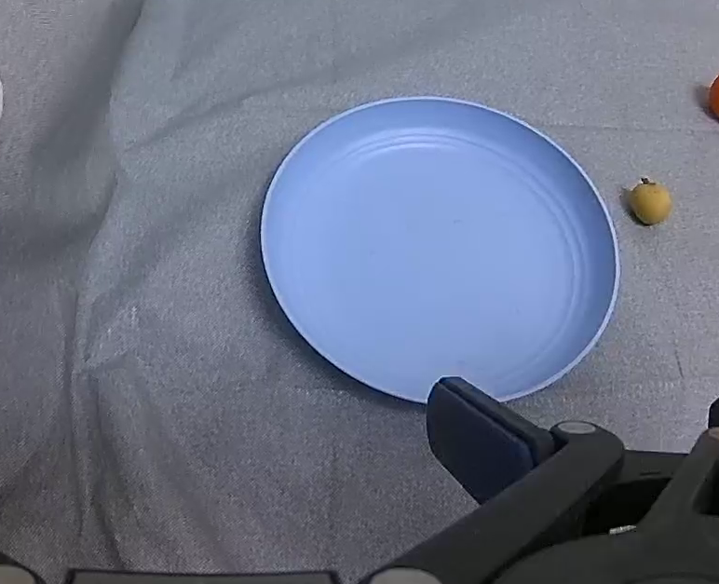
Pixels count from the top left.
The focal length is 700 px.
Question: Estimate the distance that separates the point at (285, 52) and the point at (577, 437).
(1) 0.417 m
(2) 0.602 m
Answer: (1) 0.417 m

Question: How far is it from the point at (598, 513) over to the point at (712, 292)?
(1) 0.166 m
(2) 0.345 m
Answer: (2) 0.345 m

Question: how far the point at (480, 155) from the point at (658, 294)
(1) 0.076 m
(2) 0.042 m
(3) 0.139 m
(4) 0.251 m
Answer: (3) 0.139 m

